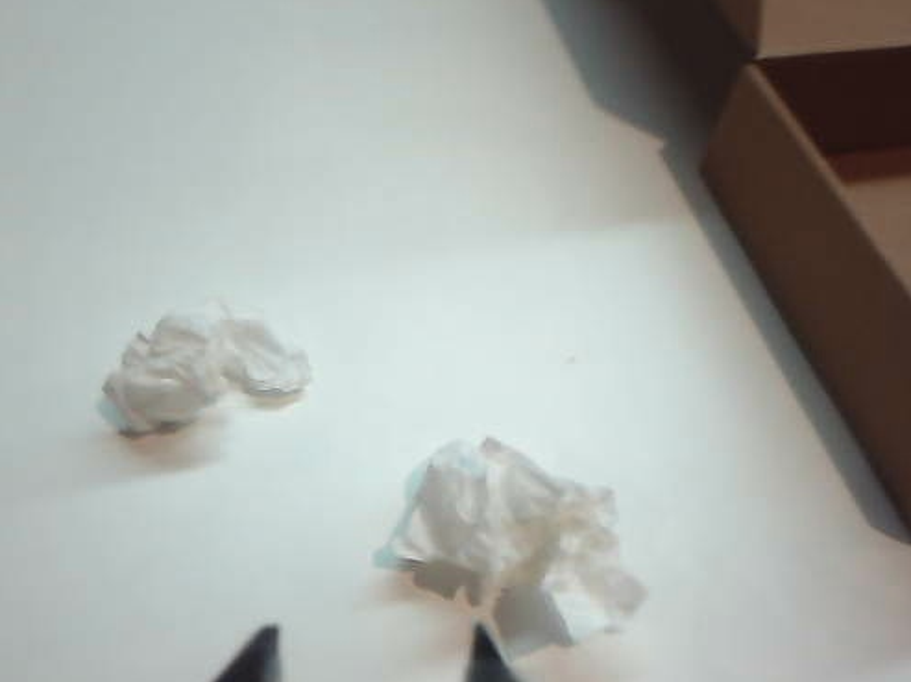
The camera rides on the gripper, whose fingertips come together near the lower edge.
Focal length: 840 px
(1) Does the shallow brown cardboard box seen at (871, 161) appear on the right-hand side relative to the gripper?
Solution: Yes.
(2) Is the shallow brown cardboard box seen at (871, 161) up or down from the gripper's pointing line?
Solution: down
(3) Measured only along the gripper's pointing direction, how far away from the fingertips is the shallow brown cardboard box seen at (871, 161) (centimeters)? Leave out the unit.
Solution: 33.2
